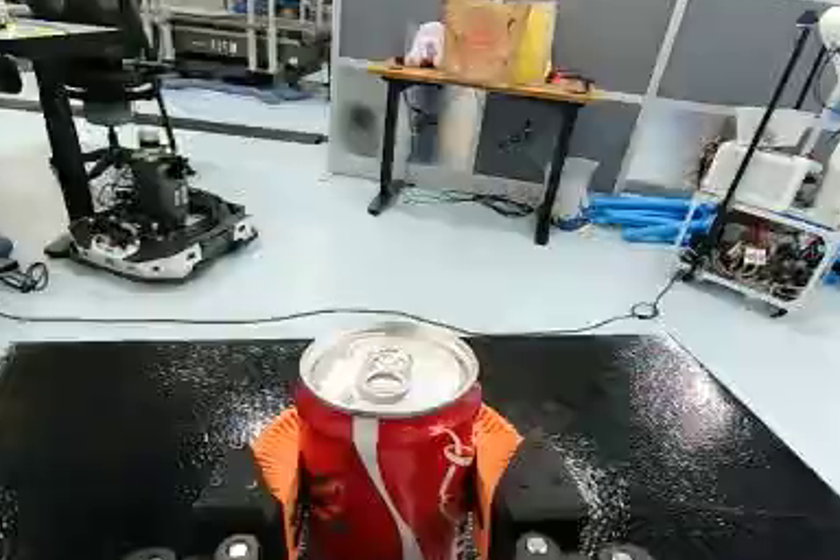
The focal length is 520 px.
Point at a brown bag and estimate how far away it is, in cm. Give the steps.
Pixel: (482, 27)
Endpoints: (445, 33), (517, 44)
Size in pixels = sqrt((517 - 445)^2 + (44 - 33)^2) = 73 px
Real size ≈ 28.8 cm
Depth = focal length * real size / size in pixels = 520 * 28.8 / 73 = 205.2 cm
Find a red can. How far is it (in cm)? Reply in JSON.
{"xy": [390, 392], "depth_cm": 15.3}
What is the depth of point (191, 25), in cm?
505.2
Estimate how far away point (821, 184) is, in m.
2.145
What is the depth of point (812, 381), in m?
1.854
